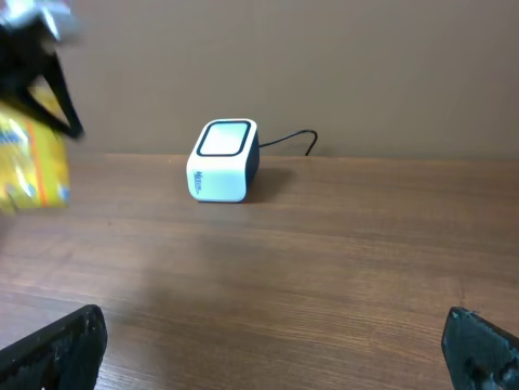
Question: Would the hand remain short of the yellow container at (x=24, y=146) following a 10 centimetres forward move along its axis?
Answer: yes

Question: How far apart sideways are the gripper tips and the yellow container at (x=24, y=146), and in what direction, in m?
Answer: left 0.21 metres

